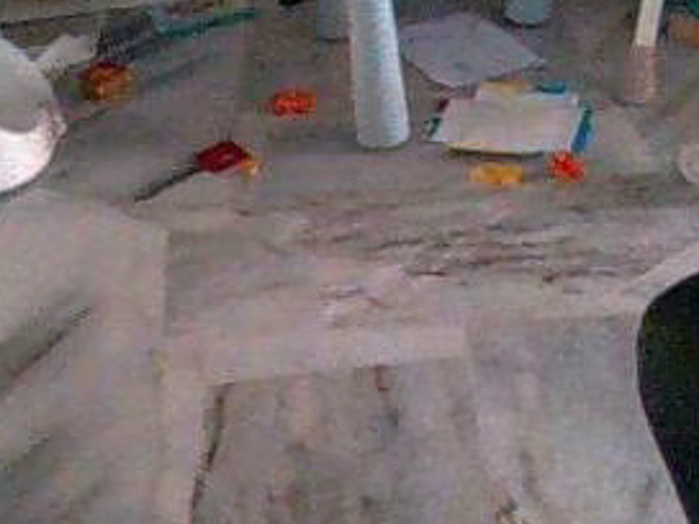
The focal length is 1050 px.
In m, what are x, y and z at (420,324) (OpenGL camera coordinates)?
(0.083, -0.076, -1.246)

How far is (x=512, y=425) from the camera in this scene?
110.8 cm

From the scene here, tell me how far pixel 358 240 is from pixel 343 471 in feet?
1.31

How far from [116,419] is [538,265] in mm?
550

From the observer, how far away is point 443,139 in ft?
5.17

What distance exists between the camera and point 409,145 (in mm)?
1575

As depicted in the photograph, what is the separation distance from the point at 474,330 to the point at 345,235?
25.3cm

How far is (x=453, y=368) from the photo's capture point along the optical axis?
1.18 metres

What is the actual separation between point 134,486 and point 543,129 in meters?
0.84

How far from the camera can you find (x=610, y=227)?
1.38 meters

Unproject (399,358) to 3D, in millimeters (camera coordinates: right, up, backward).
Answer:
(57, -112, -1202)

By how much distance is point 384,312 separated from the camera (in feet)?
4.16

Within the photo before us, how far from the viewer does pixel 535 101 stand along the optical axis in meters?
1.64

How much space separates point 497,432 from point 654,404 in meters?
1.01

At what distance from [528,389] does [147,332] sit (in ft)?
1.49

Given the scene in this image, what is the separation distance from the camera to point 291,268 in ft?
4.43

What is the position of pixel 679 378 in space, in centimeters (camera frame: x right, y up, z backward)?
(3.1, -1.1, -10.3)

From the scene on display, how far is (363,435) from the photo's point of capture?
110.8cm
